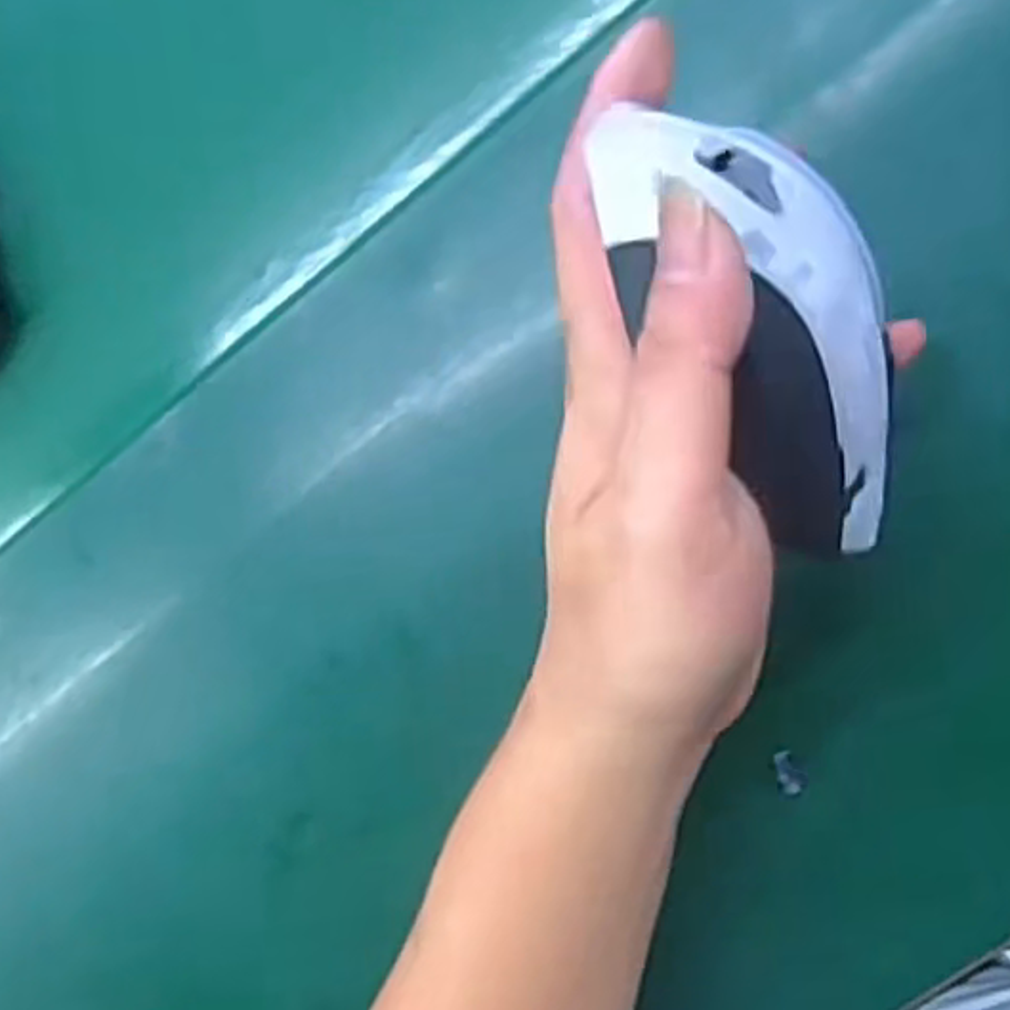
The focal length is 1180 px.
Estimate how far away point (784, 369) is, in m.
0.252
